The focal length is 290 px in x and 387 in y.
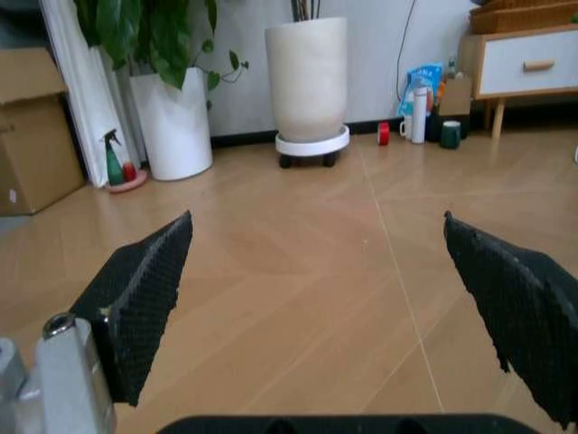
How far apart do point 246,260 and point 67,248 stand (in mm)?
742

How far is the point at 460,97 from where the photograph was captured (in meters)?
1.481

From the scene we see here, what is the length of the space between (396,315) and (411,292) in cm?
8.0

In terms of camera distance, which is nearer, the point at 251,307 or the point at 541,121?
the point at 251,307

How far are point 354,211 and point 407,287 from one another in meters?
0.380

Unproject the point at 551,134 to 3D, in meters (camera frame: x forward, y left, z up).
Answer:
(1.477, -1.361, 0.327)

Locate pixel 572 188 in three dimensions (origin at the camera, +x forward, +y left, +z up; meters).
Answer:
(1.034, -1.026, 0.083)

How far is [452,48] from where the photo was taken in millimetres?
1678

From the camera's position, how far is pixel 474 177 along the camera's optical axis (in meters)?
1.193

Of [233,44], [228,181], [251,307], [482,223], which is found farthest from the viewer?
[233,44]

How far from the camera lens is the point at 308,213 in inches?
43.59

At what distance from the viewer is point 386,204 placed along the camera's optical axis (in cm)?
109.7

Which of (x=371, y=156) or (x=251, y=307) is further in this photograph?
(x=371, y=156)

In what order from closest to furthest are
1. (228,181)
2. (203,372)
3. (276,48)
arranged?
(203,372) → (276,48) → (228,181)

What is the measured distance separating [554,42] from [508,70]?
187mm

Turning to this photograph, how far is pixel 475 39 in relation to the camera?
1462 millimetres

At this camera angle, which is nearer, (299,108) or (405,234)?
(405,234)

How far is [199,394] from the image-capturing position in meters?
0.569

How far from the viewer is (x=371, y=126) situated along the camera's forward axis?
1.874 m

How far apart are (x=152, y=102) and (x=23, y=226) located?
2.343ft

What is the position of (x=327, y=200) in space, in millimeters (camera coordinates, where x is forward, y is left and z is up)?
(1184, -168, 58)

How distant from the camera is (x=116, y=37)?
1228 mm

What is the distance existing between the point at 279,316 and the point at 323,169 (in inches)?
34.05
